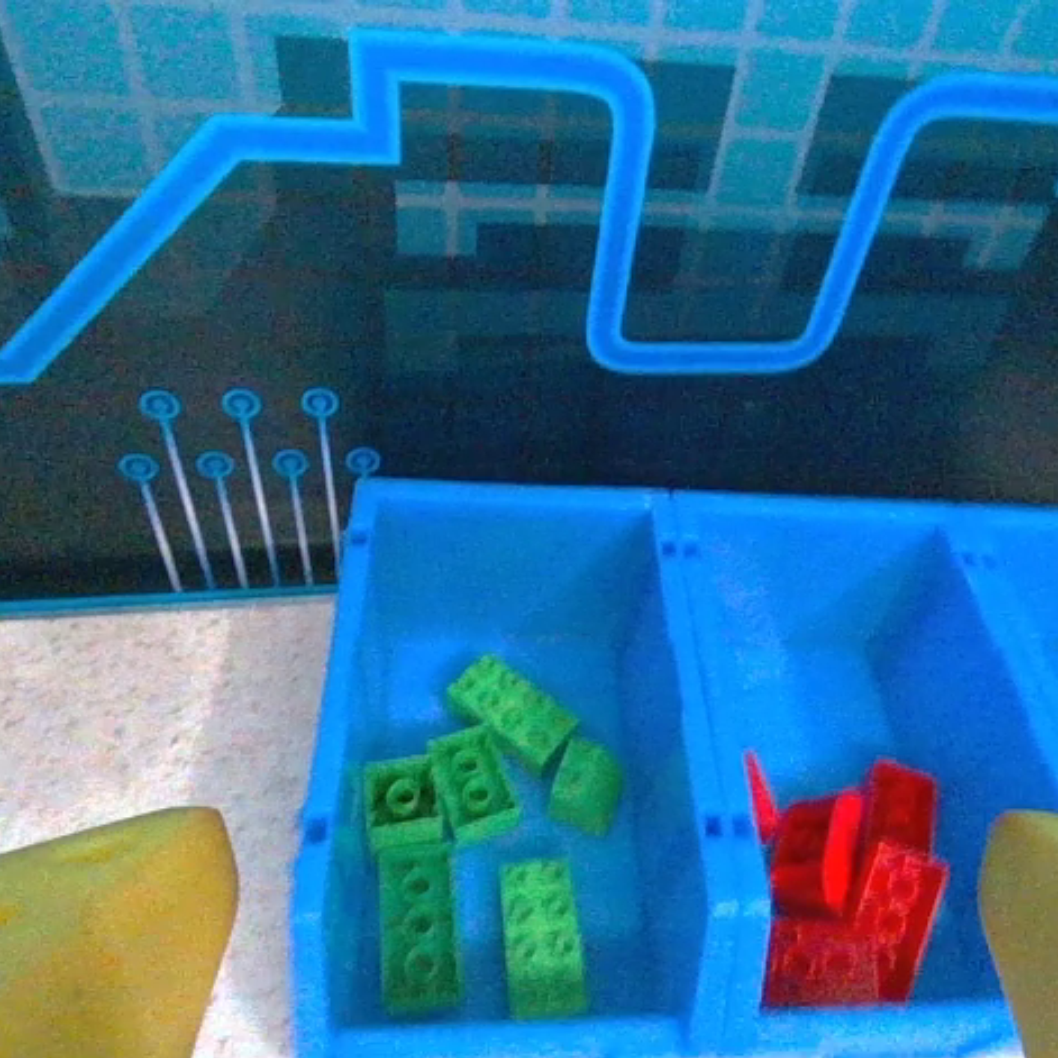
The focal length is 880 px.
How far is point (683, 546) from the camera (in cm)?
41.2
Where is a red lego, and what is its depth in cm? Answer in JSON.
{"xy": [901, 796], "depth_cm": 43.5}
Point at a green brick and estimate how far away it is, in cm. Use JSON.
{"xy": [587, 785], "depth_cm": 40.8}
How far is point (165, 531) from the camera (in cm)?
47.1
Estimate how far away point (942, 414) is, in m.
0.513
